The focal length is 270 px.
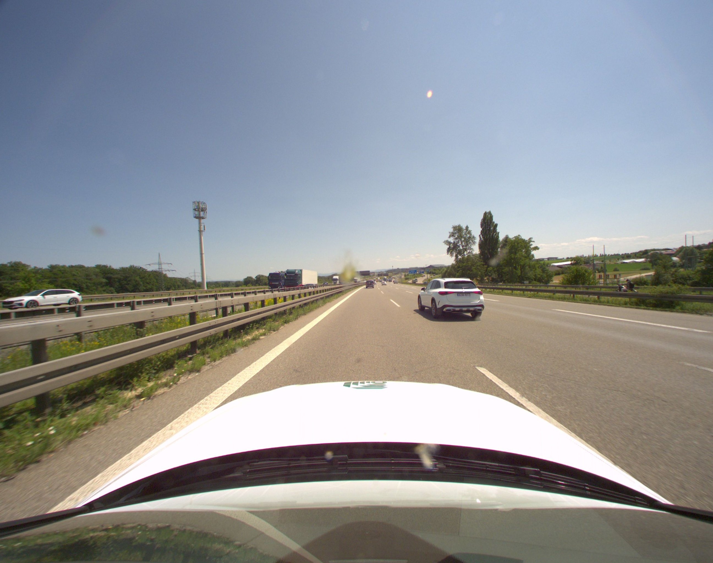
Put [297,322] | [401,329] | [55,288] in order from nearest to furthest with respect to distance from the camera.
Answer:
[401,329] < [297,322] < [55,288]

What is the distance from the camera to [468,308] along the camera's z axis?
29.1ft

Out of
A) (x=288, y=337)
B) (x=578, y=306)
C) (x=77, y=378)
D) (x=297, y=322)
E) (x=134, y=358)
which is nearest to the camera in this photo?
(x=77, y=378)

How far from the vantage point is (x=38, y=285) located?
38633 mm

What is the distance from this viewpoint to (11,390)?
2.55 m

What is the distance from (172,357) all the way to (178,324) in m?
3.95

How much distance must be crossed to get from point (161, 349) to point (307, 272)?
4872 cm

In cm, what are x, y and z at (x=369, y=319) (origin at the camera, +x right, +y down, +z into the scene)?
(32, 157, 1083)

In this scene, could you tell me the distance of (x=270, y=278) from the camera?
168 ft

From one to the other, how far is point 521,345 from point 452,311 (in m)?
2.97

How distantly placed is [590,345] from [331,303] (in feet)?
47.6

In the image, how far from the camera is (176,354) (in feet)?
18.0

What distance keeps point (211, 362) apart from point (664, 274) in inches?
4498

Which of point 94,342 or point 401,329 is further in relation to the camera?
point 401,329

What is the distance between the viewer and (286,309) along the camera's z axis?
11199mm

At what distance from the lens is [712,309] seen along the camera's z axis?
1141 centimetres

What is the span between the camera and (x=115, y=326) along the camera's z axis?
379 cm

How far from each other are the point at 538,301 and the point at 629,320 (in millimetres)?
9075

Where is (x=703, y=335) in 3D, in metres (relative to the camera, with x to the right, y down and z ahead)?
(8.82, 1.42, 6.88)

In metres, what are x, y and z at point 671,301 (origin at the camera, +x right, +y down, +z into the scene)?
(14.87, 1.02, 12.79)

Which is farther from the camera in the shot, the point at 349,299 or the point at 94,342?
the point at 349,299

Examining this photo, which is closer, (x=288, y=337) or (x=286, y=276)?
(x=288, y=337)

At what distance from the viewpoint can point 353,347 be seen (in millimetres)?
6123
